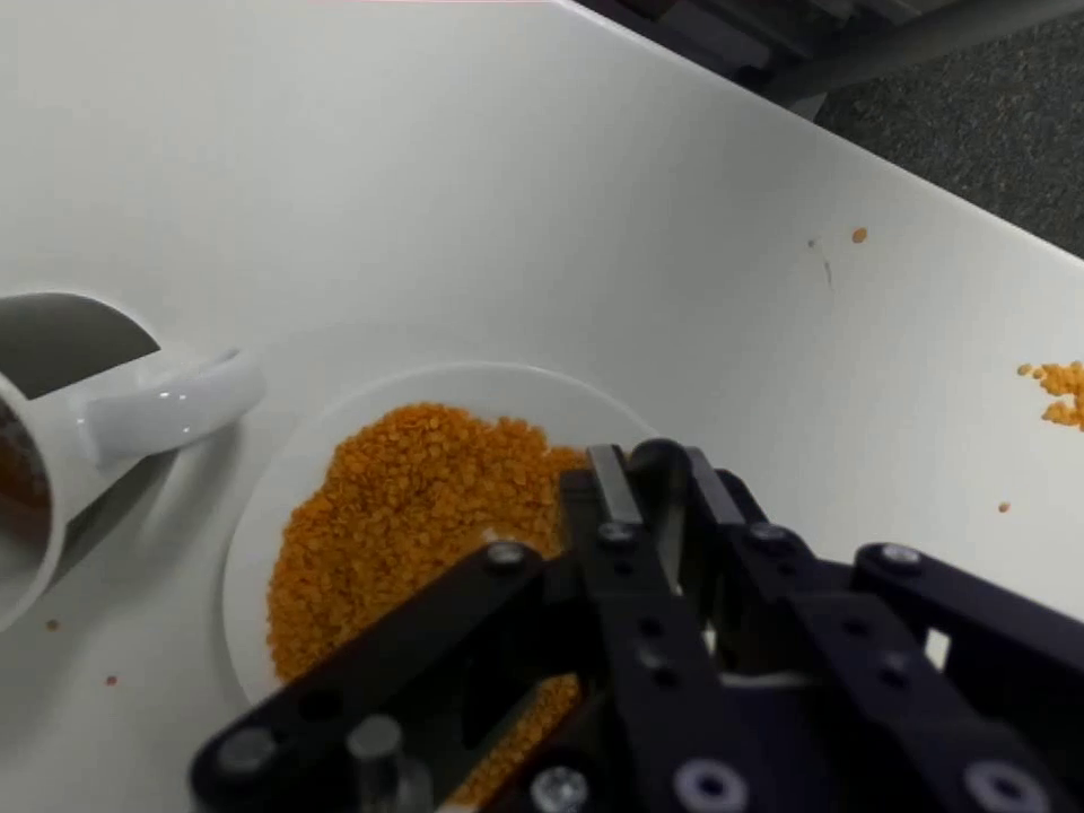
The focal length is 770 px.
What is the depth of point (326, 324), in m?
0.285
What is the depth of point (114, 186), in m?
0.269
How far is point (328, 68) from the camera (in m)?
0.266
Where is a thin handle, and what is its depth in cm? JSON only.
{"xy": [157, 419], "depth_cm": 20.7}
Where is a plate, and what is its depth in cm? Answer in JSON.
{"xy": [518, 391], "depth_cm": 29.0}
